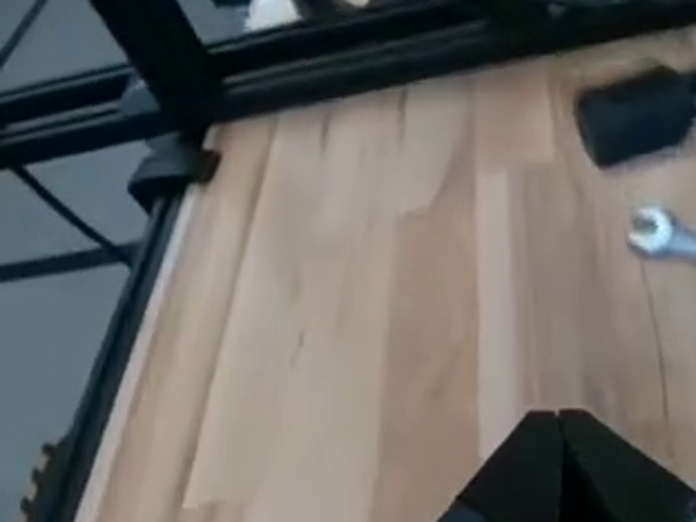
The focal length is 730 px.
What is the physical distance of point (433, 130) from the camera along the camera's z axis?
16.80 inches

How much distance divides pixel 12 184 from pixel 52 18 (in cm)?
98.8

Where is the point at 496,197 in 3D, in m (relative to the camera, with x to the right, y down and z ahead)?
(0.078, -0.033, 0.372)

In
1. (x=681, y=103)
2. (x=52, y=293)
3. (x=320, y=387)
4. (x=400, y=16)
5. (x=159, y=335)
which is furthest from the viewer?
(x=52, y=293)

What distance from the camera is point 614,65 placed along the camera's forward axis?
0.408 meters

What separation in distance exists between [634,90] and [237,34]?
0.364 metres

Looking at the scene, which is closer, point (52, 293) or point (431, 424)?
point (431, 424)

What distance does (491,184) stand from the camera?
1.247ft

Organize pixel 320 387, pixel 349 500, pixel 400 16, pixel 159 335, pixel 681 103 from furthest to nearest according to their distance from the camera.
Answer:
pixel 400 16
pixel 159 335
pixel 320 387
pixel 349 500
pixel 681 103

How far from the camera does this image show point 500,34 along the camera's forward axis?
43.7 centimetres

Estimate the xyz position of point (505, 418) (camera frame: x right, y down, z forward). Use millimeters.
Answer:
(65, 65, 287)

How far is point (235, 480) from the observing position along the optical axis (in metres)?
0.318

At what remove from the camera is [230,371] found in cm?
36.1

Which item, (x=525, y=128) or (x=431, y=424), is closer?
(x=431, y=424)

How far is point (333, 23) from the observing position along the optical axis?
50.1 centimetres

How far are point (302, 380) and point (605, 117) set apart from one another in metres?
0.190

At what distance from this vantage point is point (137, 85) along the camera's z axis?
0.514 meters

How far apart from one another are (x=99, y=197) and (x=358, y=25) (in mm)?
1824

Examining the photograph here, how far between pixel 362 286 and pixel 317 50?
208 millimetres

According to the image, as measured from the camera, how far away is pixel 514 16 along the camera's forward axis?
1.394 ft

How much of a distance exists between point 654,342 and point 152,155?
344 mm

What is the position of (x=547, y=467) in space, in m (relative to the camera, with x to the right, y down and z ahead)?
(0.023, 0.023, 0.078)

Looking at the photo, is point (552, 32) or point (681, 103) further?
point (552, 32)
